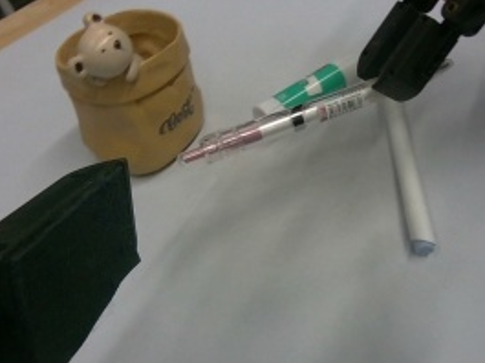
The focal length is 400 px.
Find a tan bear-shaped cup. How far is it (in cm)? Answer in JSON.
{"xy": [125, 72], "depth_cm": 21.2}
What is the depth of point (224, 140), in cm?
17.8
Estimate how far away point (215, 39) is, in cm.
37.7
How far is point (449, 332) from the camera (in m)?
0.19
